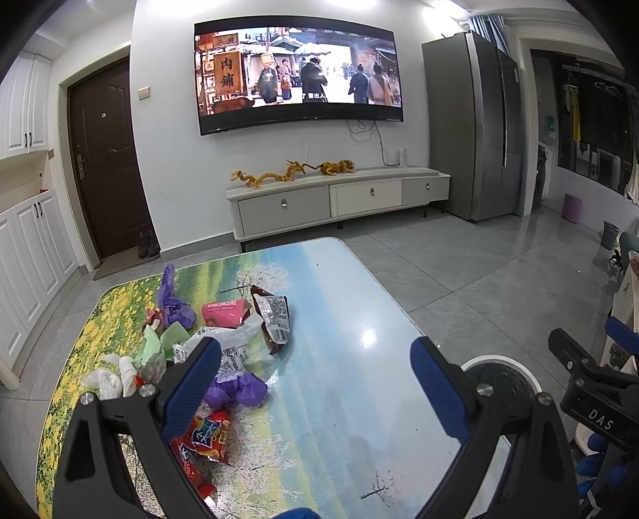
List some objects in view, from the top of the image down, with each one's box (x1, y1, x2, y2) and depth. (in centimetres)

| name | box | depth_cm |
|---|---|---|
| golden dragon figurine | [230, 160, 354, 188] | 154.8 |
| white tv cabinet | [226, 166, 450, 252] | 145.3 |
| purple plastic bag | [157, 263, 196, 329] | 30.7 |
| red snack wrapper | [250, 285, 291, 355] | 30.3 |
| red snack wrapper | [201, 299, 250, 329] | 30.0 |
| clear plastic packaging | [174, 313, 263, 382] | 24.4 |
| purple plastic bag | [204, 372, 267, 412] | 21.2 |
| red snack wrapper | [183, 409, 230, 463] | 16.1 |

